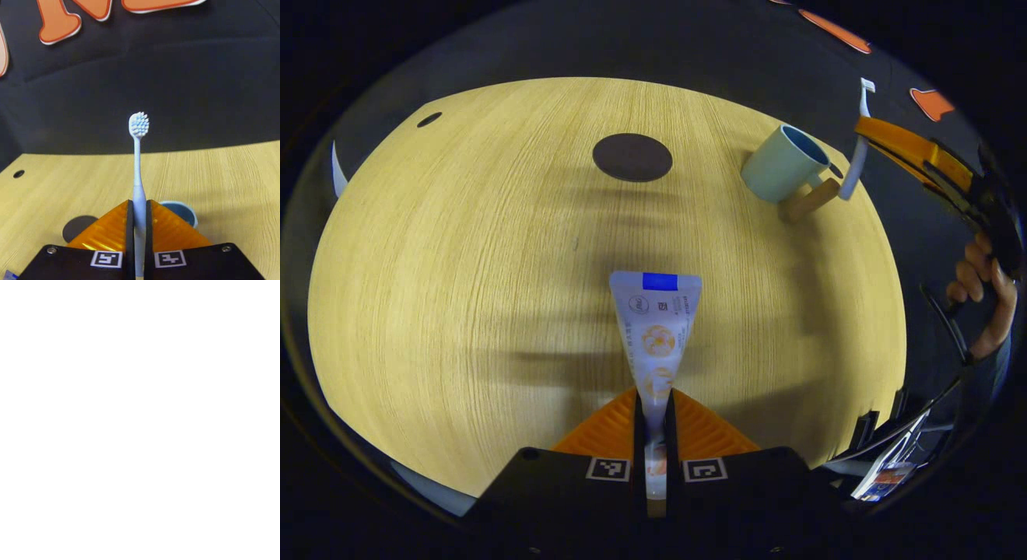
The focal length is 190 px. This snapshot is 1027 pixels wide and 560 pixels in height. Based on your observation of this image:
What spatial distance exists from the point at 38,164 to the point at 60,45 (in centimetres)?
47.5

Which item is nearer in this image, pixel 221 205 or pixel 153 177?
pixel 221 205

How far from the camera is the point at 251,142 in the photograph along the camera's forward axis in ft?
1.289

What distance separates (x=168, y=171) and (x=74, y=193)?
0.776 feet

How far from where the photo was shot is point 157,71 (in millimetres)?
328

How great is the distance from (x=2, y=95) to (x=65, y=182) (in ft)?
1.277

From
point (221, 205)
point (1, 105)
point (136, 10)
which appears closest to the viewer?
point (136, 10)

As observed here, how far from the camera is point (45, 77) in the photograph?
0.384 metres

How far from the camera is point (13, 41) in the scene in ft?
1.042

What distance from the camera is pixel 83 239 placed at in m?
0.087

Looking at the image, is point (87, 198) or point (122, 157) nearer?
point (87, 198)

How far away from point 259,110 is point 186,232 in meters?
0.359

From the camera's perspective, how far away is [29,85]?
0.413 m

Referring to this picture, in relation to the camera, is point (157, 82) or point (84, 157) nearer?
point (157, 82)

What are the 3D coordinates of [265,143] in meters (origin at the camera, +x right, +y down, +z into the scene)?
(0.314, 0.018, 0.379)

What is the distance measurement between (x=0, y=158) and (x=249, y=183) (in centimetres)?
89.0

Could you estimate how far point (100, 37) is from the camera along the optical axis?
29.5 cm

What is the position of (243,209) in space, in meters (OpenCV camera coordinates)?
(0.183, 0.145, 0.265)

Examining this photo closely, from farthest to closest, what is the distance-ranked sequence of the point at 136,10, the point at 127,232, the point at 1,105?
the point at 1,105 → the point at 136,10 → the point at 127,232

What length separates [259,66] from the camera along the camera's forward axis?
27.0 centimetres

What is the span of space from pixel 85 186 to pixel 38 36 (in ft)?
1.414

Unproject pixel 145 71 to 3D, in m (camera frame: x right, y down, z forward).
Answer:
(0.011, -0.153, 0.333)

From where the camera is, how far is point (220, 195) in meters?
0.309
